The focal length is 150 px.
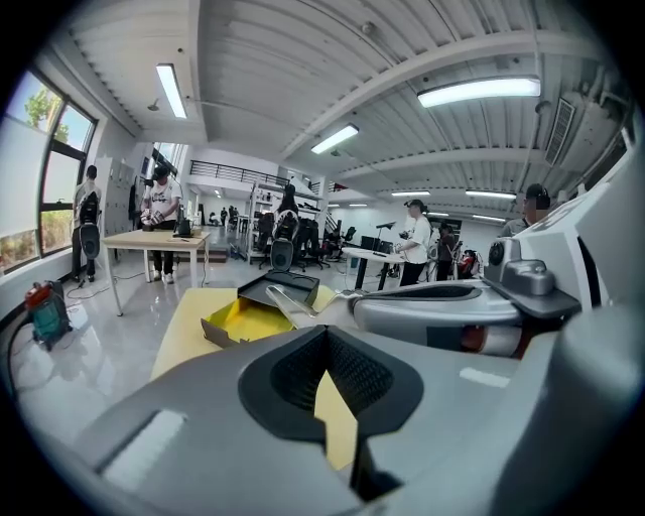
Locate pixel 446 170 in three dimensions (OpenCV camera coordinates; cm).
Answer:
(842.5, -619.8, 820.8)

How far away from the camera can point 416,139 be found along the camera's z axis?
6.25 meters

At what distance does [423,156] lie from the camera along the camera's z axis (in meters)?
7.41

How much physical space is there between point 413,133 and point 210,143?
11792 millimetres

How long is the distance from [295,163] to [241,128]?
15.152 feet

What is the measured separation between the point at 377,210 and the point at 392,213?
1.62 m

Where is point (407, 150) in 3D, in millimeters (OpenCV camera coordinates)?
(4878, -6579, 7488)

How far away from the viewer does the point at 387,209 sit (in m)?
14.71

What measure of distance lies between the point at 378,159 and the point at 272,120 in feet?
23.62

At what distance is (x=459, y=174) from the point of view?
813.4cm

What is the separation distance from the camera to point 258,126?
20.631 feet

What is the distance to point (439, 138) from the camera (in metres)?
5.54

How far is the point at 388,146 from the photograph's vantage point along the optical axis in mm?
7571

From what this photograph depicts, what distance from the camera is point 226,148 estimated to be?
741.6 cm
